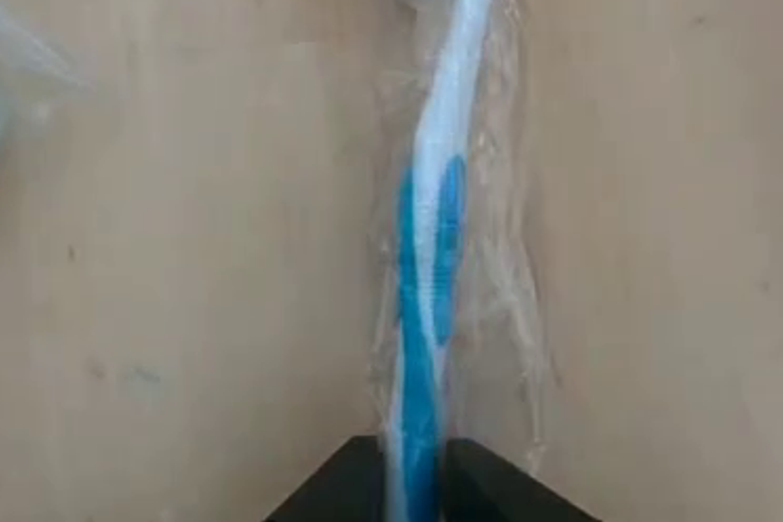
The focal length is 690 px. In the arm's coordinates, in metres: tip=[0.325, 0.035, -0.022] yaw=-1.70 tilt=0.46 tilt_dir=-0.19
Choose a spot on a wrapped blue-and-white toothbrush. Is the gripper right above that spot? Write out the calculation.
Wrapped blue-and-white toothbrush: at (428, 299)
Going straight down, the gripper lands at: (429, 466)
Gap right in the picture: about -0.003 m
Gap up in the picture: about 0.023 m
Picture right, in the arm's axes = (cos(yaw), sin(yaw)) = (cos(-1.70), sin(-1.70)) = (-0.129, -0.992)
Picture up, in the arm's axes = (-sin(yaw), cos(yaw)) = (0.992, -0.129)
Move = gap right * picture right + gap up * picture up = -0.003 * (-0.129, -0.992) + 0.023 * (0.992, -0.129) = (0.023, 0.000) m
New position = tip + move = (0.325, 0.035) + (0.023, 0.000) = (0.348, 0.035) m
Distance to move = sqrt(0.023^2 + 0.000^2) = 0.023 m
Lined up (within 0.02 m)? 0.023 >= 0.02, so no
